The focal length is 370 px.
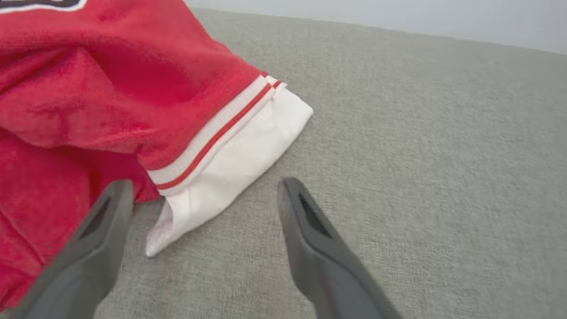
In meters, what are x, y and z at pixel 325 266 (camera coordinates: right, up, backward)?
(0.009, -0.024, -0.083)

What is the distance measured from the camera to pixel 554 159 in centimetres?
28.4

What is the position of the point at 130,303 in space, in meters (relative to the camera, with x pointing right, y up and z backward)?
(-0.074, -0.070, -0.163)

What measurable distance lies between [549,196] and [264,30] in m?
0.269

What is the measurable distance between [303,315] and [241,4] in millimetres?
508

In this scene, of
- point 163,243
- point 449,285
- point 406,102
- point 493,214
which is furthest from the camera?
point 406,102

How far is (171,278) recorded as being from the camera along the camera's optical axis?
173 millimetres

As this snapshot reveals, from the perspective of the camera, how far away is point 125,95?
0.139 meters

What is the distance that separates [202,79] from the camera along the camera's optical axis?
173mm

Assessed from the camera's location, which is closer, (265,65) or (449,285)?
(449,285)

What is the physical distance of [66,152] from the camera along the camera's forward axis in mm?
134

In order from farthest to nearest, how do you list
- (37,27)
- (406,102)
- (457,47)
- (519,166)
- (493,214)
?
(457,47), (406,102), (519,166), (493,214), (37,27)

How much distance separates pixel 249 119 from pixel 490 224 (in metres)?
0.153

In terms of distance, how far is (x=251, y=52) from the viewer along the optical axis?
0.329 meters

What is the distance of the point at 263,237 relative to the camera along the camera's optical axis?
196 mm

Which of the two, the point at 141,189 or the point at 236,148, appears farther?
the point at 236,148

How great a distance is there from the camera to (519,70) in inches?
15.21

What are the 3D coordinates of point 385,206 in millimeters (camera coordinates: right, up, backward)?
(59, -28, -224)

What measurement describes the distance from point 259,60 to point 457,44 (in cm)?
22.1

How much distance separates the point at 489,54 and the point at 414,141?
20.3cm

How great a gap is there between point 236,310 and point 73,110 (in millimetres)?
116

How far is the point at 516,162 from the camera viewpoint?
0.896 ft

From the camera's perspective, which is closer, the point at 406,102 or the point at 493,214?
the point at 493,214
